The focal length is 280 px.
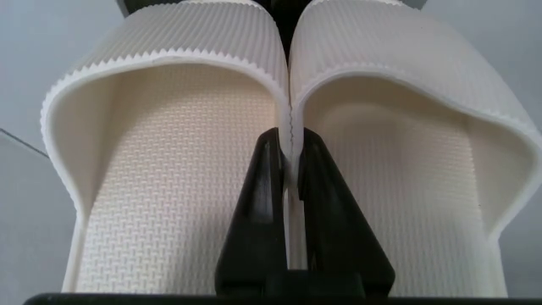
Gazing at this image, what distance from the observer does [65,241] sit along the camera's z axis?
0.76 m
